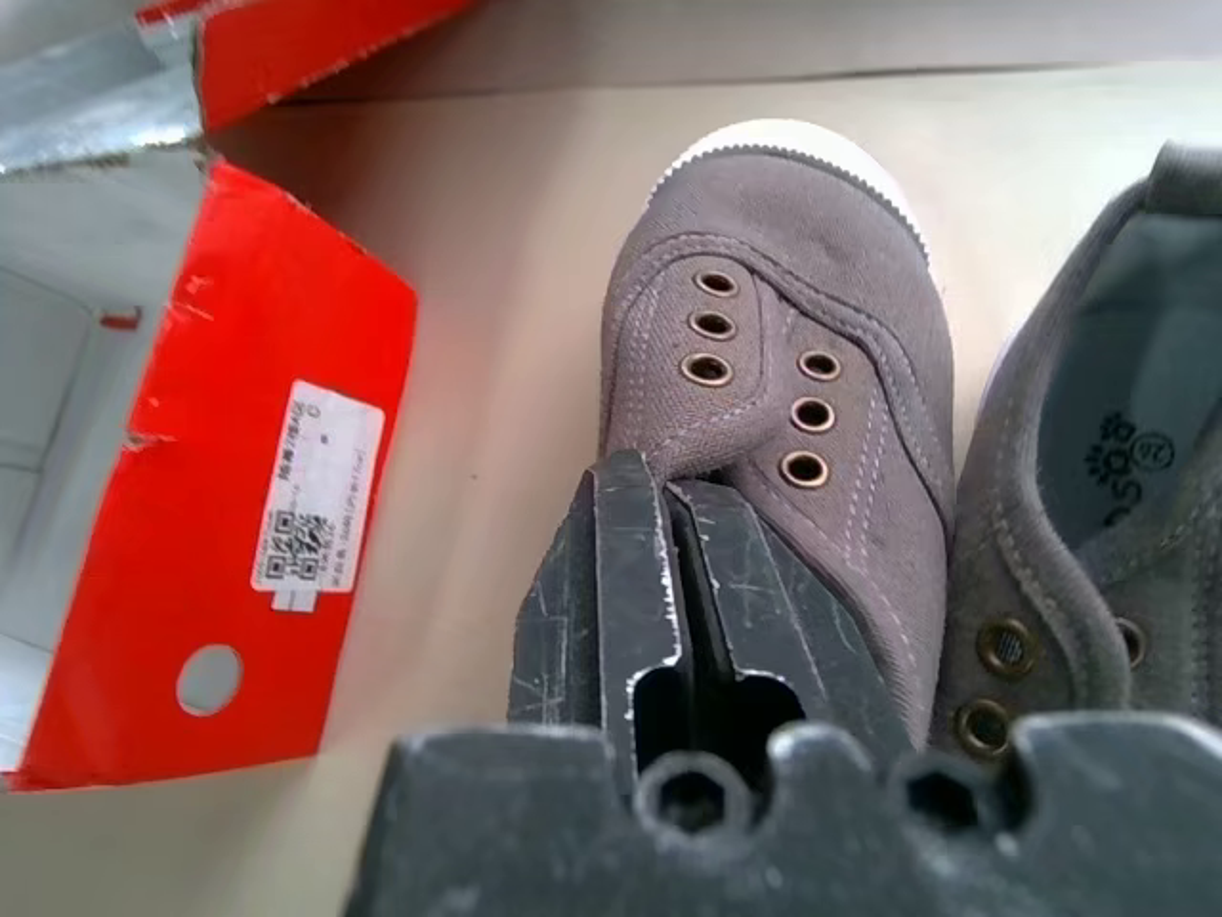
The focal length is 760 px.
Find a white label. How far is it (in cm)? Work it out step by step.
Pixel: (316, 507)
Endpoints: (300, 590), (337, 393)
Apparent span = √((337 − 300)² + (590 − 393)²) = 200 px
Actual span ≈ 5.0 cm
Distance from the camera = focal length × actual span / apparent span = 760 × 5.0 / 200 = 19.0 cm
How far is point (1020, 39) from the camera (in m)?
0.175
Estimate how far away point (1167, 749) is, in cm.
4.5
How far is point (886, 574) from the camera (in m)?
0.095
